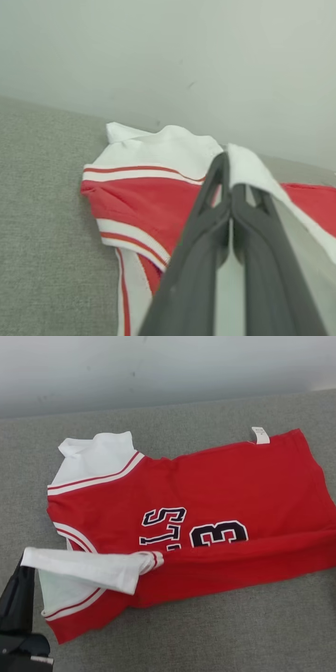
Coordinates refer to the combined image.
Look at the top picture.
Query: Quick one: depth of point (42, 135), in mm? Answer in JSON.
Result: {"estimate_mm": 332}
Query: How far is point (162, 188) from me, looking through this camera, in mm? Answer in JSON.
Result: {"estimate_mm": 296}
Query: Please tell me whether point (37, 295) or point (277, 13) is farther from the camera. Answer in JSON.
Result: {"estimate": "point (277, 13)"}
Query: depth check: point (11, 25) vs point (227, 71), which is farther
Answer in JSON.
Result: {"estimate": "point (227, 71)"}
Query: What's the range from the camera to point (73, 102), in mm? Answer in JSON.
Result: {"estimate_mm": 610}
